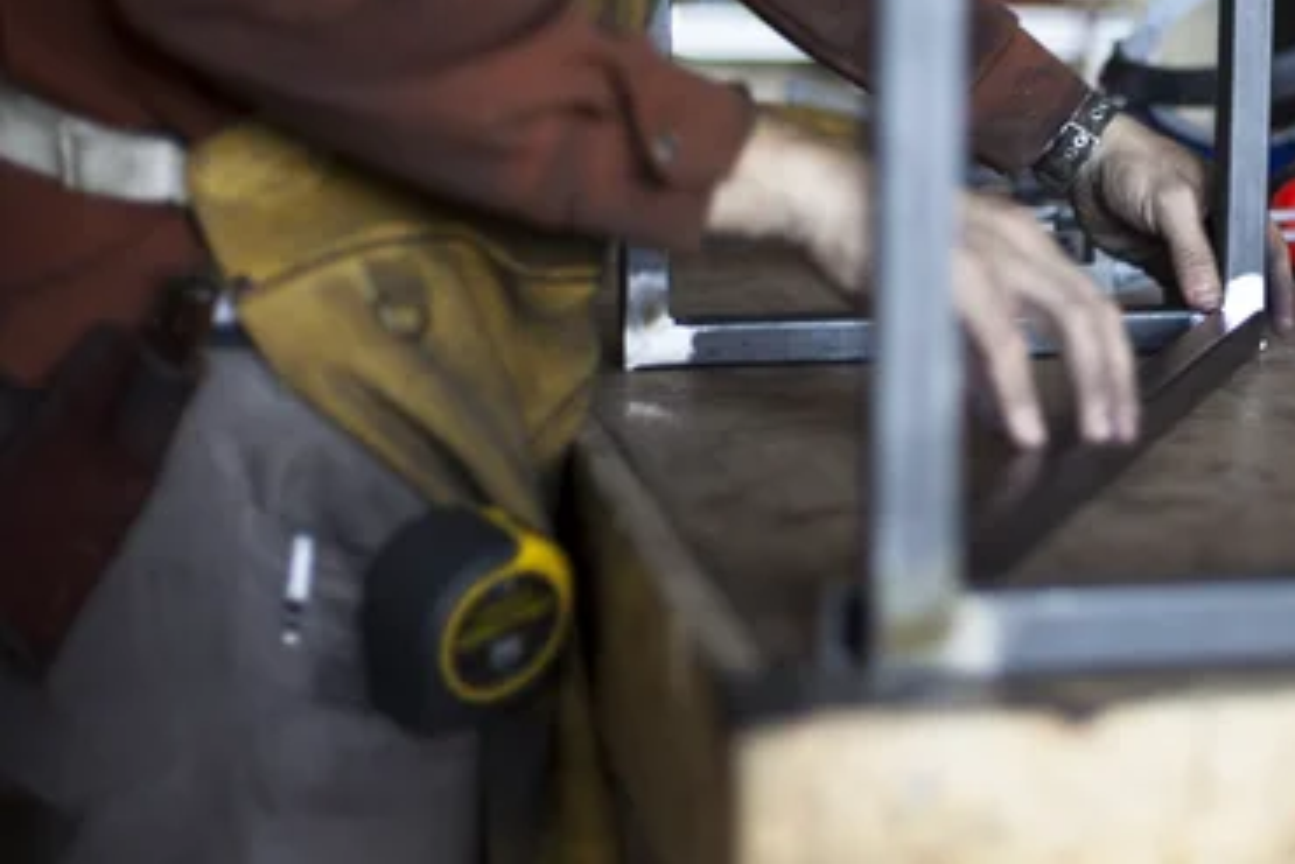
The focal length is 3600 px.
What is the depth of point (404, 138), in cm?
126.5
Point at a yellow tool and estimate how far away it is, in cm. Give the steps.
Location: (463, 617)
Endpoints: (393, 718), (523, 526)
Apparent span = √((523 − 393)² + (718 − 526)²) = 232 px
Physical span ≈ 8.5 cm
Depth = focal length × physical span / apparent span = 3600 × 8.5 / 232 = 131.9 cm
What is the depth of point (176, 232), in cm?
139.4
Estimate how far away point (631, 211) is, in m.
1.28
